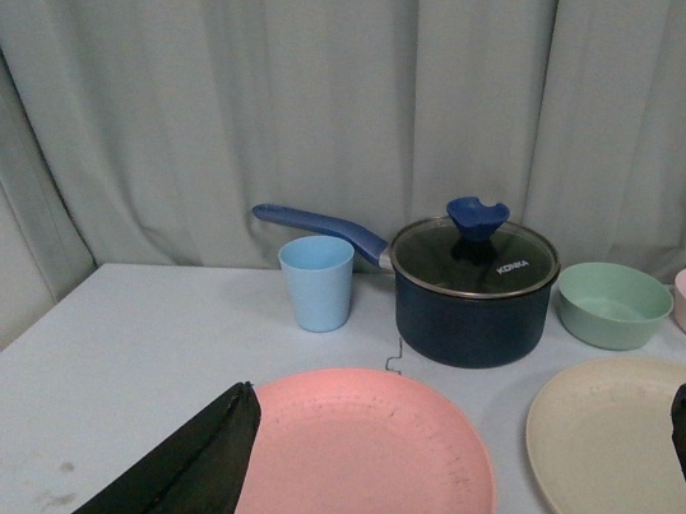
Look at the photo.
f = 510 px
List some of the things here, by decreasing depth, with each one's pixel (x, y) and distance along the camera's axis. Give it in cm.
1. green bowl: [603, 305], 59.8 cm
2. gray curtain: [52, 258], 58.3 cm
3. light blue cup: [296, 251], 54.3 cm
4. dark blue saucepan: [454, 310], 46.4 cm

